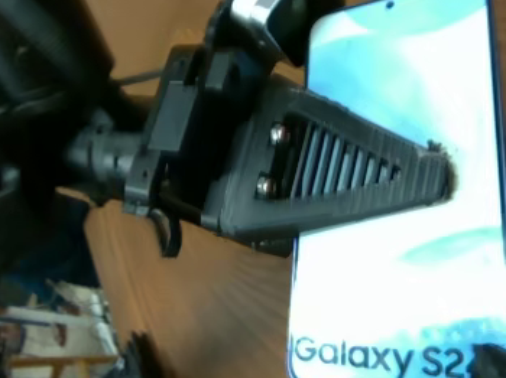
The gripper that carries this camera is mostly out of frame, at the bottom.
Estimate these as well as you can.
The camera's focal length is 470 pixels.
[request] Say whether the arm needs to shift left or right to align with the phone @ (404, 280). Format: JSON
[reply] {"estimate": "right"}
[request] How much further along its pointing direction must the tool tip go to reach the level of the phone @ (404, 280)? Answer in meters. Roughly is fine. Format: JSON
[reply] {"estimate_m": 0.05}
